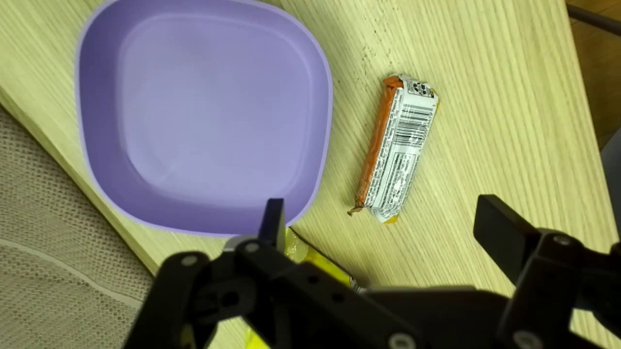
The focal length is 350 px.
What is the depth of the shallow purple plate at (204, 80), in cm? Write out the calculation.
Physical size ≈ 18.4 cm
Edge pixels: (79, 117), (331, 117)
Size in the image = 331 - 79 = 252 px
Distance from the camera = focal length × physical size / size in the image = 350 × 18.4 / 252 = 25.6 cm
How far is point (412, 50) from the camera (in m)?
0.28
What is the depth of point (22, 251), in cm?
33.0
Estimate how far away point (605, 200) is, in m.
0.33
